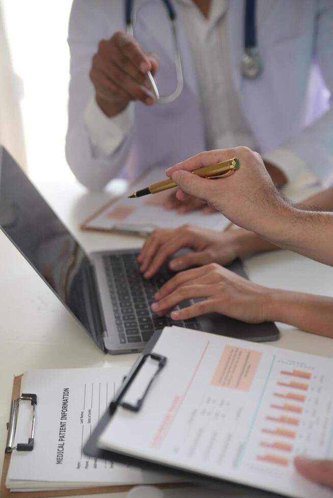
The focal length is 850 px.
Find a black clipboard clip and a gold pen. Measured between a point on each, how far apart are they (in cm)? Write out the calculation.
Black clipboard clip: at (15, 423), depth ≈ 95.1 cm
Gold pen: at (200, 172), depth ≈ 104.3 cm
Gap in the image plane ≈ 35.8 cm
Depth gap = 104.3 - 95.1 = 9.2 cm
Straight-line distance = sqrt(gap in the image plane^2 + depth gap^2) = sqrt(35.8^2 + 9.2^2) = 37.0 cm
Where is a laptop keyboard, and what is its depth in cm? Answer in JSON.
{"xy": [137, 299], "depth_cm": 120.3}
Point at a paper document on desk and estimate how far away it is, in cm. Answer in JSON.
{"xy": [68, 432], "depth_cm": 94.0}
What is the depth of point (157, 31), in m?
1.720
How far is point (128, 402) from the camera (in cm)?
87.1
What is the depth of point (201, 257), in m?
1.274
